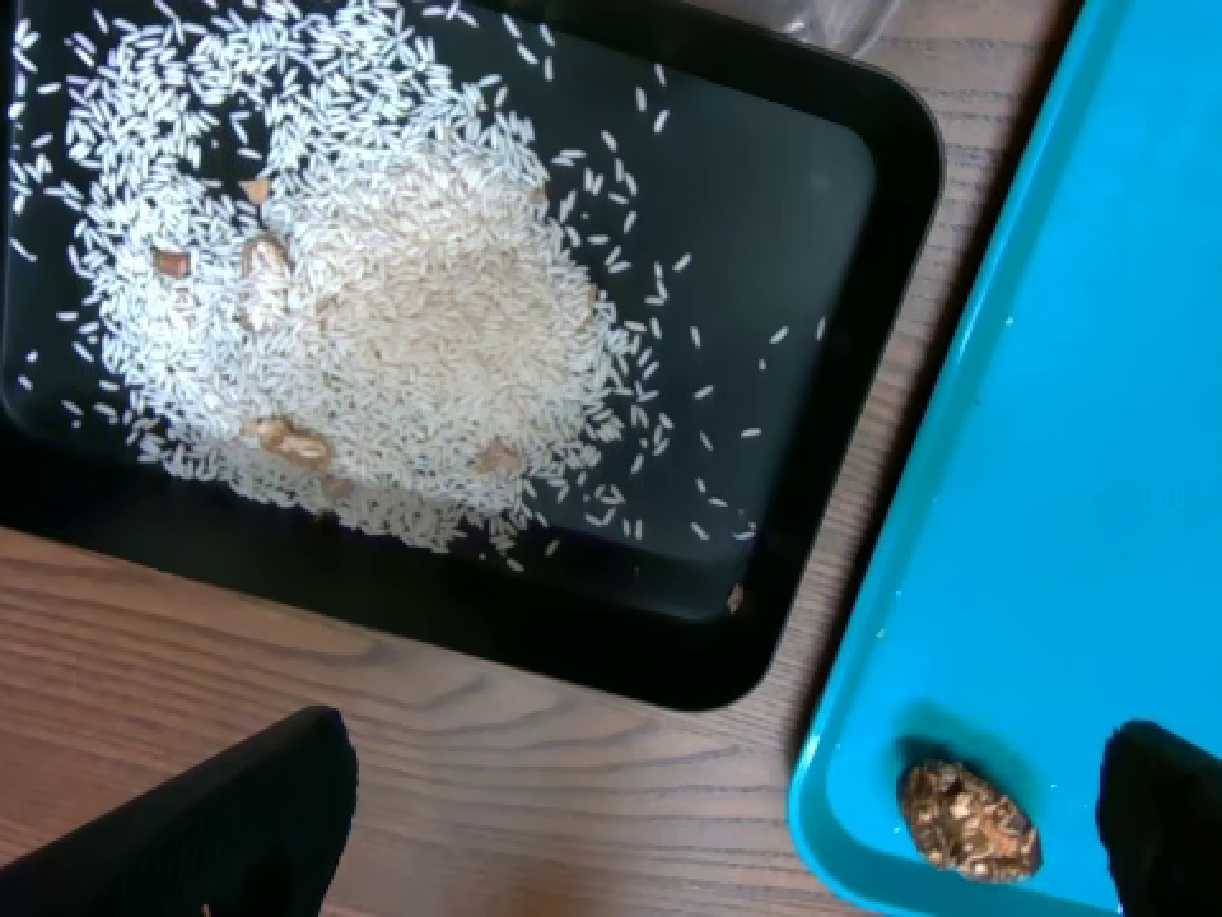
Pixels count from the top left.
### What's the biggest dimension of the brown food scrap seen at (973,831)? Tell me briefly.
close to 5.6cm

### I need the actual distance from the brown food scrap seen at (973,831) to the teal tray seen at (1213,546), not the on-screen one. Tell me briefly.
My estimate is 12.5cm.

### Would you say the brown food scrap seen at (973,831) is wider than 8cm?
no

### depth from camera for the black tray seen at (793,174)
Tell me briefly.
Close to 24.0cm.

### Estimate the camera's range to the teal tray seen at (1213,546). Tell me briefly.
The camera is 27.5cm from the teal tray seen at (1213,546).

